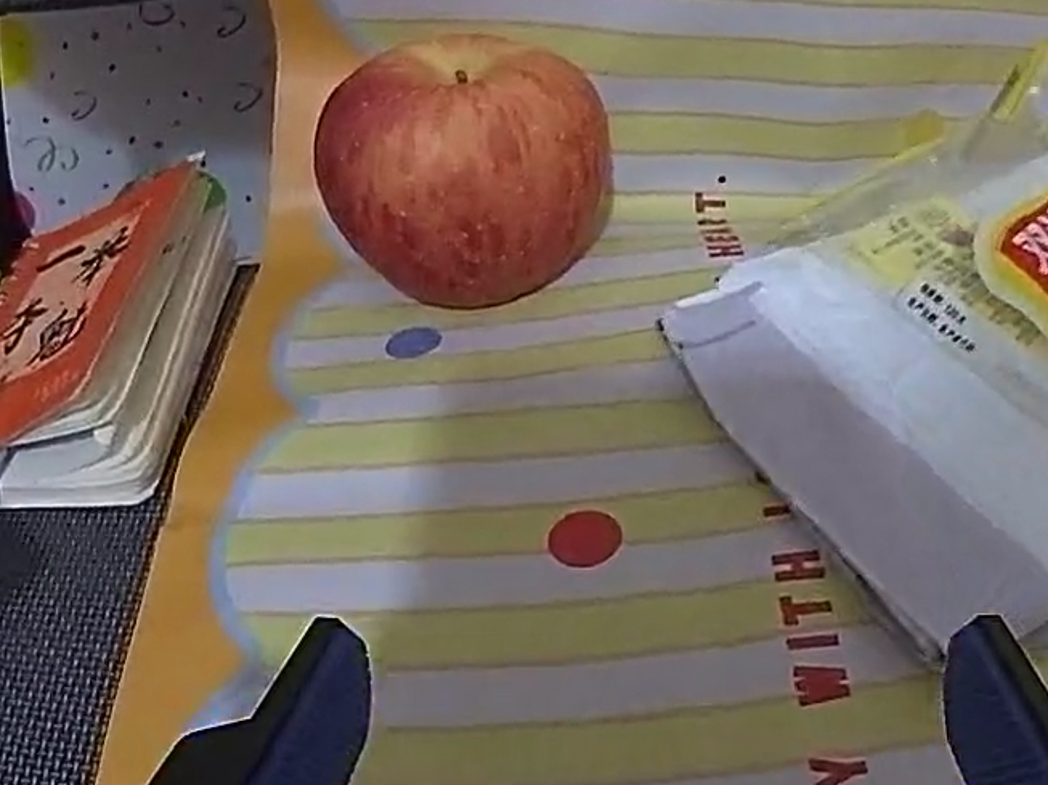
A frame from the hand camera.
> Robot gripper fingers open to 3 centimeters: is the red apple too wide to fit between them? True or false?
True
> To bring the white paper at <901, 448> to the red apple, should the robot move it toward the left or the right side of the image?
left
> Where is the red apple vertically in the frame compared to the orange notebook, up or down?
up
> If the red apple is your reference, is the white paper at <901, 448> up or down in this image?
down
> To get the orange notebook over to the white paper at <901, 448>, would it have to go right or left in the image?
right
